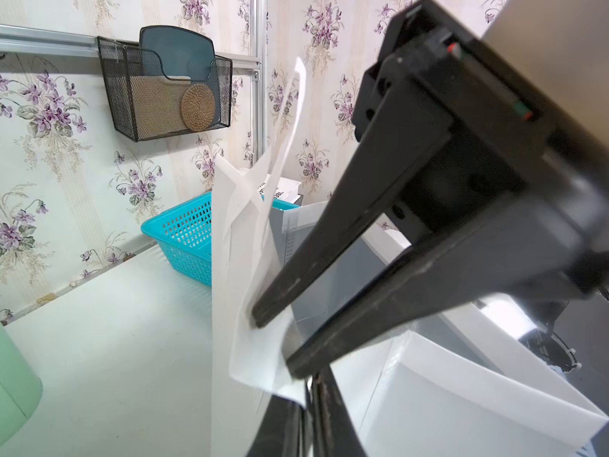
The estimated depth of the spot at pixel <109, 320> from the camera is 44.1 centimeters.
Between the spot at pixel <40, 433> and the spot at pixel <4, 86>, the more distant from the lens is the spot at pixel <4, 86>.
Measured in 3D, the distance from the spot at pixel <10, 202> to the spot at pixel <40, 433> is 33.9 centimeters.
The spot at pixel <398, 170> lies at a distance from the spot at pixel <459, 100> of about 2.2 centimeters.
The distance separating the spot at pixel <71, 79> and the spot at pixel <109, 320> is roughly 39.9 centimeters.
